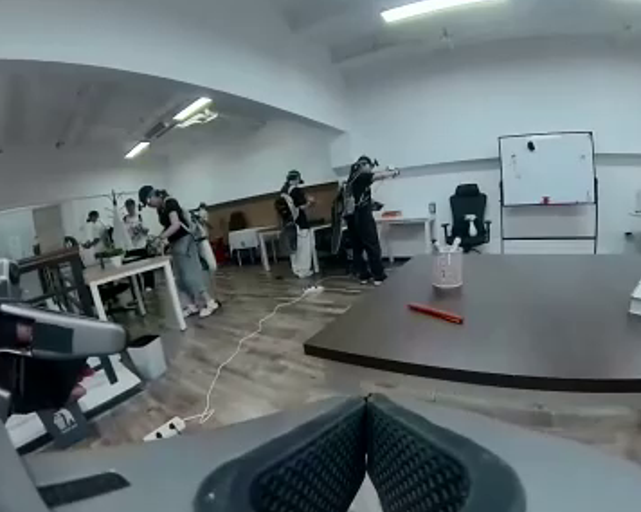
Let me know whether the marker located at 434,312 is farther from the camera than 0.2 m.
yes
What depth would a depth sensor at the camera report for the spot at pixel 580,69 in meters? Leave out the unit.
2.03
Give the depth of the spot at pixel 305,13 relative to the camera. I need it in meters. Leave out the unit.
2.65
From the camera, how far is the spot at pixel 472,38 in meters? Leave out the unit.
2.65
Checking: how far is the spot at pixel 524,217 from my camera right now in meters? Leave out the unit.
2.88
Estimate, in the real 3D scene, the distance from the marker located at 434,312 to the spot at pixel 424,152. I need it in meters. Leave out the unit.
3.61
